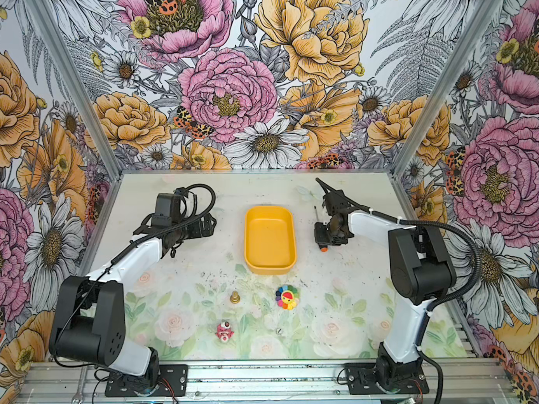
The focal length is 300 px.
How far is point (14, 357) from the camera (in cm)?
72.3
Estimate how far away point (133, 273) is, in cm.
53.9
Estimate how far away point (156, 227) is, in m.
0.68
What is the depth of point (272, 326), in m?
0.84
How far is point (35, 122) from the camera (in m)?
0.80
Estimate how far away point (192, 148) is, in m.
1.19
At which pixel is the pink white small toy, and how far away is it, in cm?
(224, 332), 78.8 cm
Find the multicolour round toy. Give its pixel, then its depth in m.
(287, 297), 0.885 m
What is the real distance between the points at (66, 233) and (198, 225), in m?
0.46
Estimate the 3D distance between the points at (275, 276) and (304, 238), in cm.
18.7
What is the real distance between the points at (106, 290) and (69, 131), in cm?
71.5
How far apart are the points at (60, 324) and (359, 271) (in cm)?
83.7
